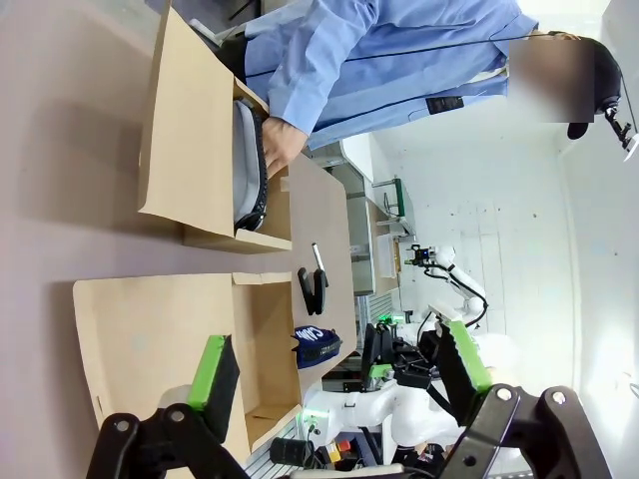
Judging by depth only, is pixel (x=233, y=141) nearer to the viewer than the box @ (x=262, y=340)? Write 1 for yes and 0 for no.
1

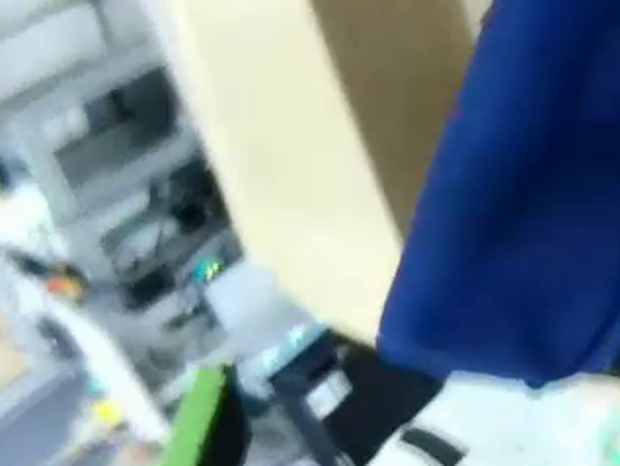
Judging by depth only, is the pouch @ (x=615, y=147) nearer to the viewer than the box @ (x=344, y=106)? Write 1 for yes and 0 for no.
1

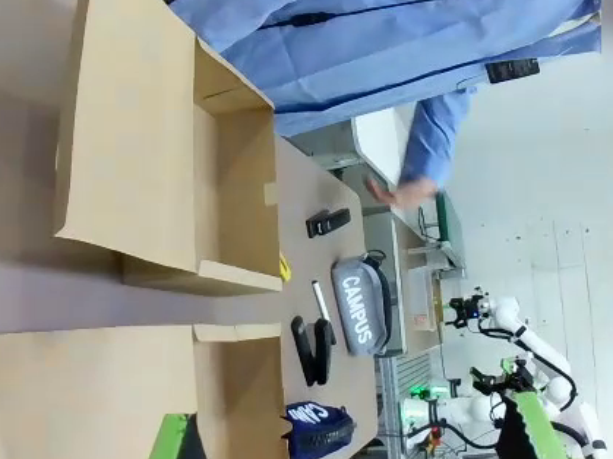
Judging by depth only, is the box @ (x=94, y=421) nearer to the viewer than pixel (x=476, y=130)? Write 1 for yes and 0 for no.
1

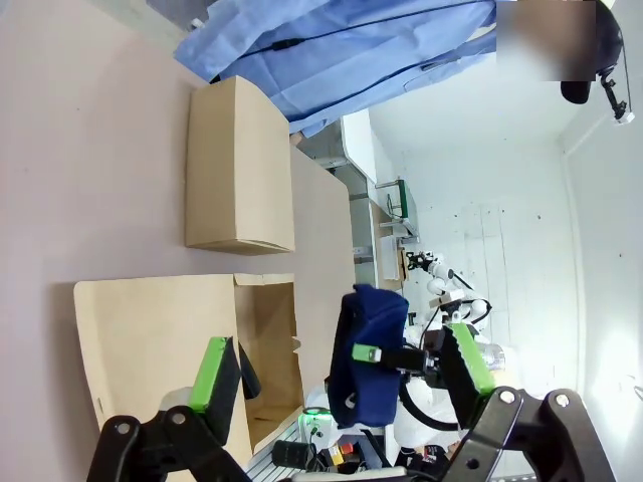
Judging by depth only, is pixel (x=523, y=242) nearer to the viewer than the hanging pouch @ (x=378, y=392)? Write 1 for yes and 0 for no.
0

